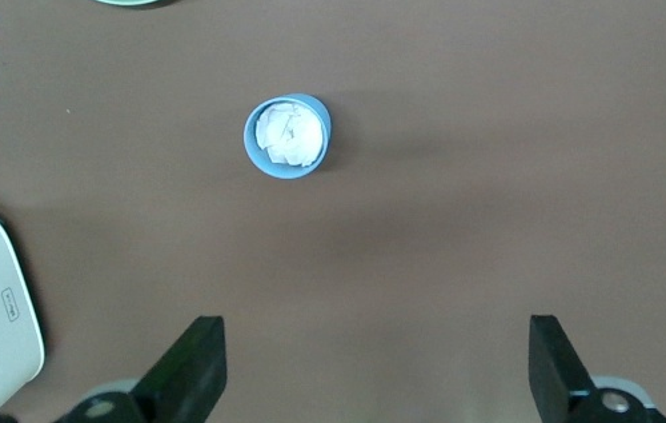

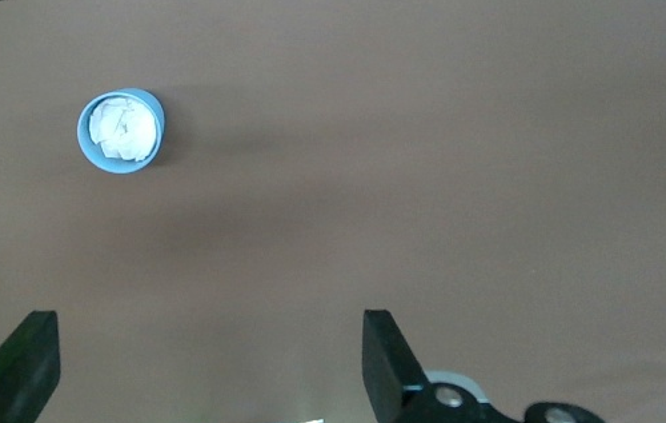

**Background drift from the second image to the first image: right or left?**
right

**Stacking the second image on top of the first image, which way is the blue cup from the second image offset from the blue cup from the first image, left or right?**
left

